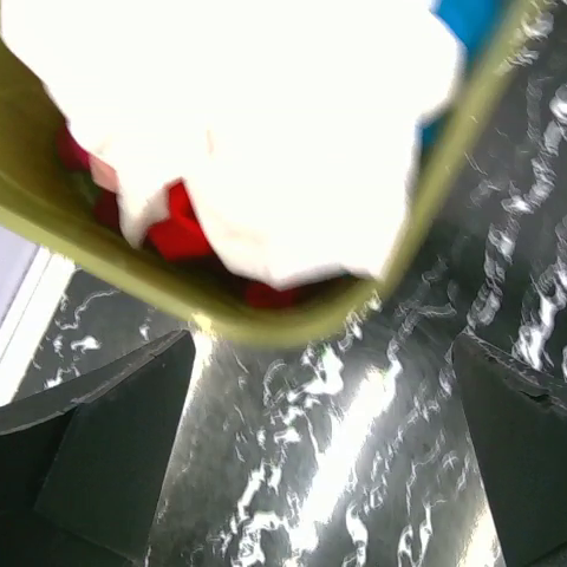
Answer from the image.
Along the approach direction, how far must the gripper still advance to reach the spot at pixel x=246, y=118? A rough figure will do. 15 centimetres
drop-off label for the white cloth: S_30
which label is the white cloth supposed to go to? The white cloth should go to S_30.
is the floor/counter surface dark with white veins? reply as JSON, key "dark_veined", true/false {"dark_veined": true}
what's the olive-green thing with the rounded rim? It's an open bin or basket.
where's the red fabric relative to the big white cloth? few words partly under the white cloth
can u tell if the spot at pixel x=246, y=118 is left or right of gripper left
